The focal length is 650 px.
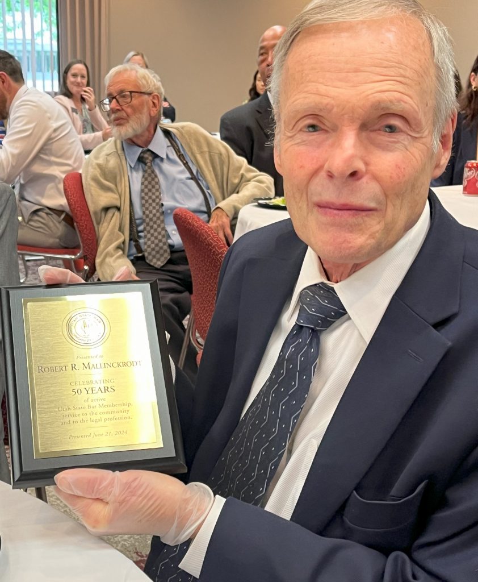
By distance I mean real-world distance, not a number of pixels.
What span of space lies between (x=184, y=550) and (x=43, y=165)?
3.66 meters

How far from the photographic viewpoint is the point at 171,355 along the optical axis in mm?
3064

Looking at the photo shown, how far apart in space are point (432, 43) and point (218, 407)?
2.45 ft

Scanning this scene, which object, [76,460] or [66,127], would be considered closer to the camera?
[76,460]

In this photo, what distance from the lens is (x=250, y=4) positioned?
31.9 ft

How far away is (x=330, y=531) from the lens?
0.96 meters

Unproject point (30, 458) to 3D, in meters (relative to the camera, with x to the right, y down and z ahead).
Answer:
(-0.29, 0.23, 0.90)

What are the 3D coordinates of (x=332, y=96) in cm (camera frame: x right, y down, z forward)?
(14, -28, 95)

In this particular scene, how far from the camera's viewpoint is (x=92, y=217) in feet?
11.1

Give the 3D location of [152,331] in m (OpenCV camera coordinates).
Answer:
(-0.13, 0.06, 1.02)

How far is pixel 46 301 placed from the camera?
100 centimetres

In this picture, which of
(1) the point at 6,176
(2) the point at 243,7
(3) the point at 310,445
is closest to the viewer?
(3) the point at 310,445

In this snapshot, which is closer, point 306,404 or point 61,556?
point 61,556

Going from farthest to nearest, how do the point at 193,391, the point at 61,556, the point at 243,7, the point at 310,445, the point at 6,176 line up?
the point at 243,7
the point at 6,176
the point at 193,391
the point at 310,445
the point at 61,556

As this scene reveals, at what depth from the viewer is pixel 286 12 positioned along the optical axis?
386 inches

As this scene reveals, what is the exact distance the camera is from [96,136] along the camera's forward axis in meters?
6.56

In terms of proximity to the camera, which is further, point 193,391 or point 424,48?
point 193,391

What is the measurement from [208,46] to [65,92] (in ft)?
9.65

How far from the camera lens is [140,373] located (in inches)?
38.8

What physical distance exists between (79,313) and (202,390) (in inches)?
14.3

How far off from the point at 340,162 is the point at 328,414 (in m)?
0.38

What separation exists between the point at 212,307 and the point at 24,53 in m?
8.27

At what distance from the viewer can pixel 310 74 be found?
973 mm
